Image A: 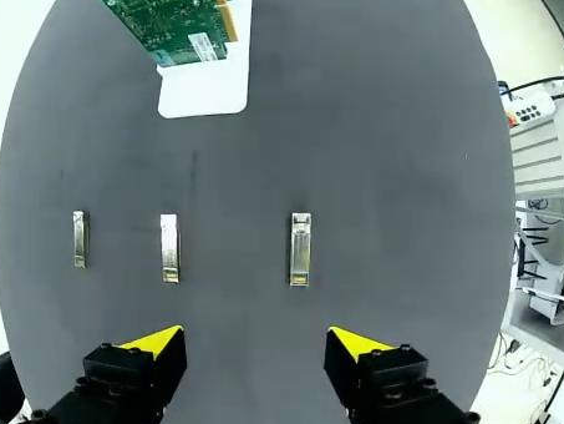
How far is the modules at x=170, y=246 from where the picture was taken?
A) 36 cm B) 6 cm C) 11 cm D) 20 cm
D
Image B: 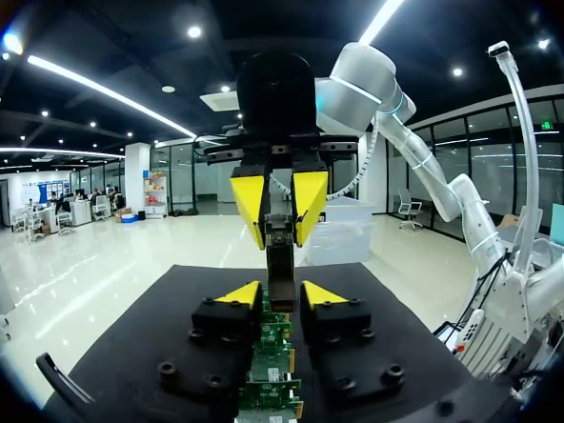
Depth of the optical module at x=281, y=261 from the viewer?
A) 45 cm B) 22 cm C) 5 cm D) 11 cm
D
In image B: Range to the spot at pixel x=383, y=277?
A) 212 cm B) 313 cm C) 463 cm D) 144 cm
A
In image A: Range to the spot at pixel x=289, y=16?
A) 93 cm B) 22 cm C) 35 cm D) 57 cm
B
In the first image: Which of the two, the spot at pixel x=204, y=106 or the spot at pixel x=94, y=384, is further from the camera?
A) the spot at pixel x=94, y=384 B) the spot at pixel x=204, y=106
B
